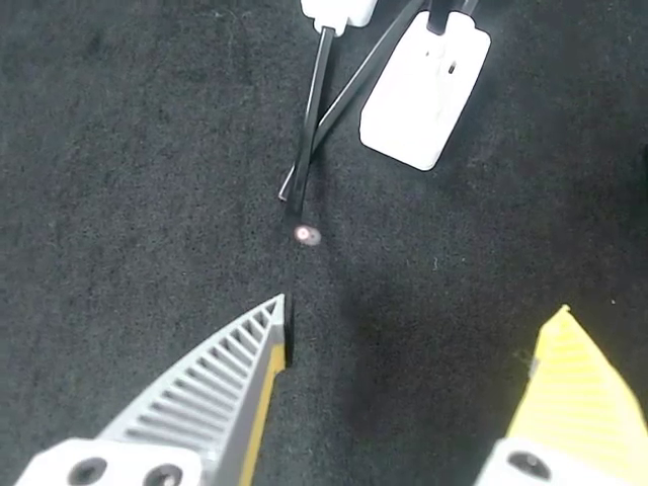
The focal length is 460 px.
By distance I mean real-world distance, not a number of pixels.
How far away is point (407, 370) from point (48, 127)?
16.7 cm

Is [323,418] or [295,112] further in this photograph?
[295,112]

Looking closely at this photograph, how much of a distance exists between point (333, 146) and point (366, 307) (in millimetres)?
61

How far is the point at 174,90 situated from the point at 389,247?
0.10 metres

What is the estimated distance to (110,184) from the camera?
178mm

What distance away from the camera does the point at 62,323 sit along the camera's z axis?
16.9 centimetres

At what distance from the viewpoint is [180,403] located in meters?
0.09

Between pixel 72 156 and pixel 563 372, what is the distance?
0.18 meters

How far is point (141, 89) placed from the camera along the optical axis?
0.18 metres

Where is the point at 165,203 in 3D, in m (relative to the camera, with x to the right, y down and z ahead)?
(-0.056, -0.013, 0.174)

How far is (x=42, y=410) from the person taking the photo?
0.16 meters

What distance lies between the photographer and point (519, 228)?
0.16 metres

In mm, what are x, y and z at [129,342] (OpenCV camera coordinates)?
(-66, 38, 165)

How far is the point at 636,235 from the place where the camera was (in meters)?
0.16

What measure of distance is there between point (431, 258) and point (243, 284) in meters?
0.07

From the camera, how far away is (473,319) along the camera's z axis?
15.6 cm

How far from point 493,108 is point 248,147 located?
9.2 centimetres

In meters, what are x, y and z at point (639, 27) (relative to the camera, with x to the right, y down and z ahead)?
(0.123, -0.079, 0.172)

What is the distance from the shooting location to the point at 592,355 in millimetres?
110
